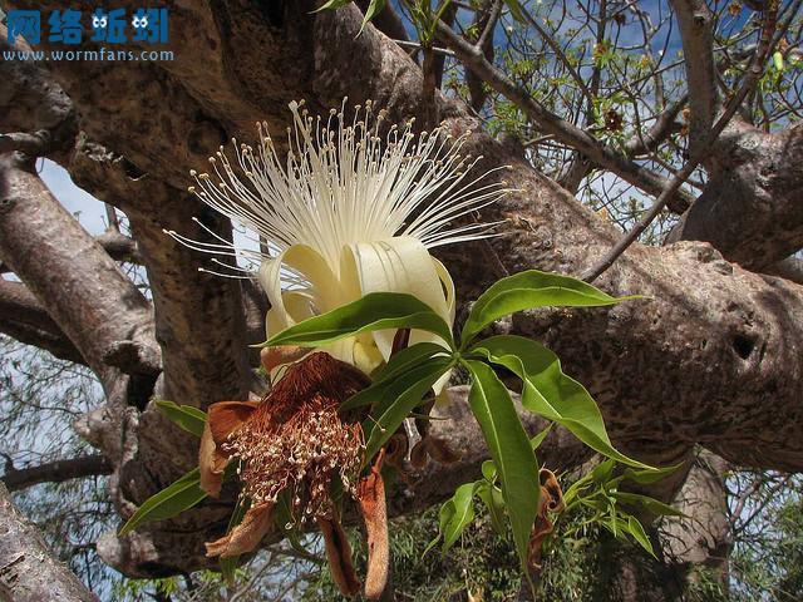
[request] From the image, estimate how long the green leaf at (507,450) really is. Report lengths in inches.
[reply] 3.0 in
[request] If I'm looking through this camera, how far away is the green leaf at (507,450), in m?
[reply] 0.428 m
